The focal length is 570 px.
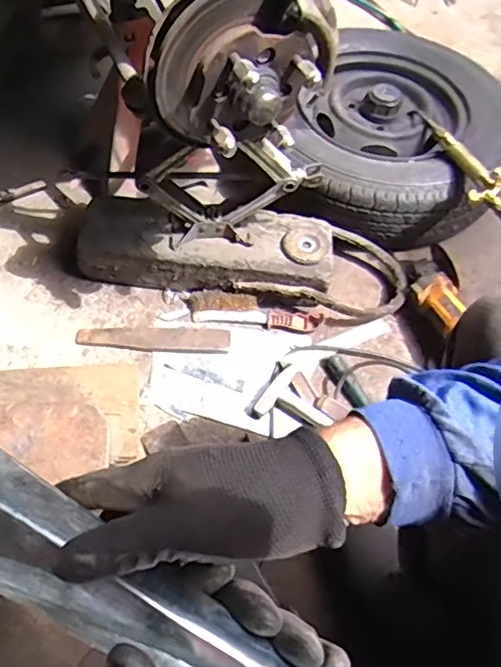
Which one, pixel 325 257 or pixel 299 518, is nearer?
pixel 299 518

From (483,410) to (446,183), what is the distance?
787 mm

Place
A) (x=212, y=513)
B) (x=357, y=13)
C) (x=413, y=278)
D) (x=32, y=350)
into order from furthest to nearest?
(x=357, y=13)
(x=413, y=278)
(x=32, y=350)
(x=212, y=513)

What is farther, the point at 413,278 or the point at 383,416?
the point at 413,278

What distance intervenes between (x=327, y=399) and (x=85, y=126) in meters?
0.788

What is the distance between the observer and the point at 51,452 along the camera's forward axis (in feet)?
1.891

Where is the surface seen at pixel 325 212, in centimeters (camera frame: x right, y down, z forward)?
(13.4, -22.0, 102.7)

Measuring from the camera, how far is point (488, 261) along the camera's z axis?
3.784 ft

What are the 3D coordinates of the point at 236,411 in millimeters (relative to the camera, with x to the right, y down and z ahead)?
(-22, 121, 896)

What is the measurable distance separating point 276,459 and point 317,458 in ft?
0.073

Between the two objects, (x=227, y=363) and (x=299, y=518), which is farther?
(x=227, y=363)

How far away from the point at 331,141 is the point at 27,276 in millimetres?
625

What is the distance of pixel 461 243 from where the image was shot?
3.768 ft

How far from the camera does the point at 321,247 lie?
95.5 centimetres

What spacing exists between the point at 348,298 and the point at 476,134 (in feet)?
1.402

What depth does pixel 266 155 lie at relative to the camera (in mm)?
822

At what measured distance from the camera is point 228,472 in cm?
30.9

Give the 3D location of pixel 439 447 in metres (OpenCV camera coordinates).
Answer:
(0.101, 0.061, 0.317)

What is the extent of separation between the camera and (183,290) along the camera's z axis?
99.7 cm

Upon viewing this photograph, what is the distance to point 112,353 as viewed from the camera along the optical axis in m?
0.928

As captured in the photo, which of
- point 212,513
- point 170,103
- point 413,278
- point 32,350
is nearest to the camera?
point 212,513

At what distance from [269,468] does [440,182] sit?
2.770 ft

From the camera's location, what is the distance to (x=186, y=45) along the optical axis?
23.30 inches
